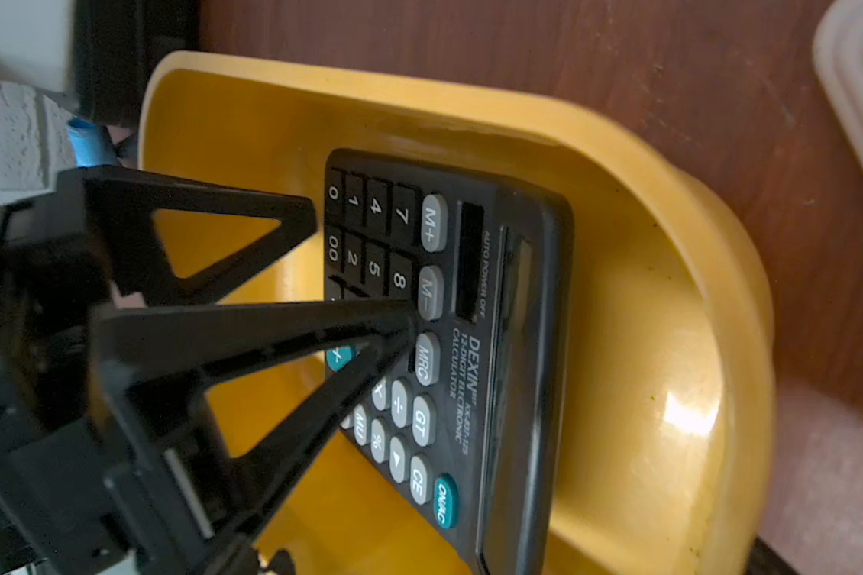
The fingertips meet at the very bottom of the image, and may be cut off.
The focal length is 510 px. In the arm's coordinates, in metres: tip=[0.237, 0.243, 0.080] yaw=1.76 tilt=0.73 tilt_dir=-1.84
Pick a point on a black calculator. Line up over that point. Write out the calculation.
Black calculator: at (456, 240)
Going straight down, the gripper lands at: (638, 430)
Error right in the image ≈ -0.043 m
Error up in the image ≈ 0.050 m
Image right, in the arm's axes = (cos(yaw), sin(yaw)) = (cos(1.76), sin(1.76)) = (-0.188, 0.982)
Image up, in the arm's axes = (-sin(yaw), cos(yaw)) = (-0.982, -0.188)
Move = error right * image right + error up * image up = -0.043 * (-0.188, 0.982) + 0.050 * (-0.982, -0.188) = (-0.041, -0.052) m
Target = tip + move = (0.237, 0.243) + (-0.041, -0.052) = (0.196, 0.191) m
Length of the move = sqrt((-0.041)^2 + (-0.052)^2) = 0.066 m
Already lined up (within 0.02 m)? 0.066 >= 0.02, so no
